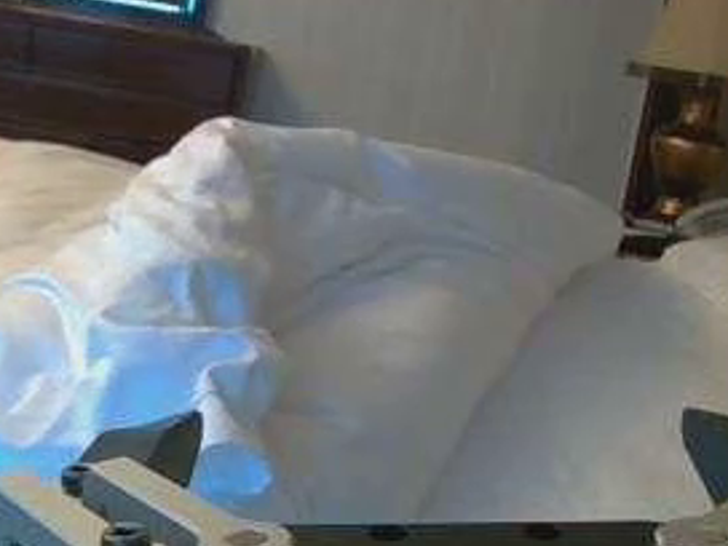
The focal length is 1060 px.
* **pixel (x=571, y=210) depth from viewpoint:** 5.7 feet
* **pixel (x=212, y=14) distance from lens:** 13.5 feet
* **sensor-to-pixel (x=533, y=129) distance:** 13.8 feet
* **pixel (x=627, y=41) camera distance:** 13.6 feet
